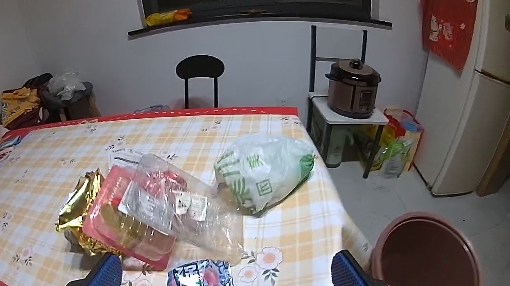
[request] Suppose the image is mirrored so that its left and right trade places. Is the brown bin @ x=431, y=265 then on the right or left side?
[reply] left
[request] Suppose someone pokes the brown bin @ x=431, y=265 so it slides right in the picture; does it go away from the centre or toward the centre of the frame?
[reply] away from the centre
